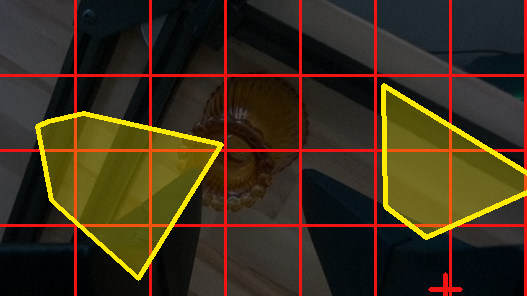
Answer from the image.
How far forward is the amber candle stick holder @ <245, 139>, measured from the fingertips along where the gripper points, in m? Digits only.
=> 0.016
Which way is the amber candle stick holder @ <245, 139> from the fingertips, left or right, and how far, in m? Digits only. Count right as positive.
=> -0.002
